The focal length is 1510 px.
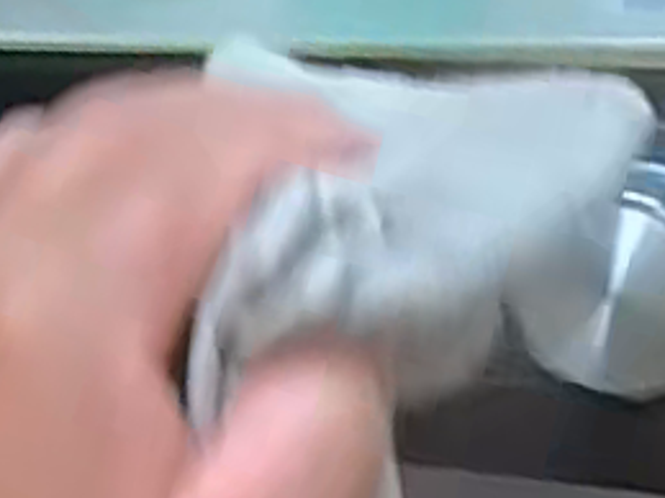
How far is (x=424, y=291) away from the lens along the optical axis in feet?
0.766

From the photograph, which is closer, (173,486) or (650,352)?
(173,486)

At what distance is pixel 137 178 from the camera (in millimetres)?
236

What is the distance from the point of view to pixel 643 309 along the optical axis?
0.314 m

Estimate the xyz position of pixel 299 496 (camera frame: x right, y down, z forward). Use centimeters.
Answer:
(-0.5, 3.7, 22.6)

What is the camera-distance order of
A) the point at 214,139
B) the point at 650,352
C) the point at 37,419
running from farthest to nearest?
the point at 650,352, the point at 214,139, the point at 37,419

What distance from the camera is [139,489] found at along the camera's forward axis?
220mm

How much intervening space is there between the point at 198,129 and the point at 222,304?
3.0 cm

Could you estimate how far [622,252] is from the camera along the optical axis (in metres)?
0.317

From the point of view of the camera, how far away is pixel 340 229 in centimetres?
24.1

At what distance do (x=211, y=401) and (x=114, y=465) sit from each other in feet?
0.074

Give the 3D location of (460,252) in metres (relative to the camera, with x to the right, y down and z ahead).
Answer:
(0.020, 0.001, 0.234)

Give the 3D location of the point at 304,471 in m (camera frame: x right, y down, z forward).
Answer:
(-0.004, 0.033, 0.226)

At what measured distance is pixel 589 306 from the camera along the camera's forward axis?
0.315m

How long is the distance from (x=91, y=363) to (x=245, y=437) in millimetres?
27

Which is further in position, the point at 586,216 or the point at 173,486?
the point at 586,216

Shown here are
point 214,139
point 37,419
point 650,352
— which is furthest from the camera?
point 650,352

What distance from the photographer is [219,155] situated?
0.784 feet

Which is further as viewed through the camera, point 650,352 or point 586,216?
point 650,352

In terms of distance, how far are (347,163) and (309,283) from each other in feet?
0.094

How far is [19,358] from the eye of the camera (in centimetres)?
21.8
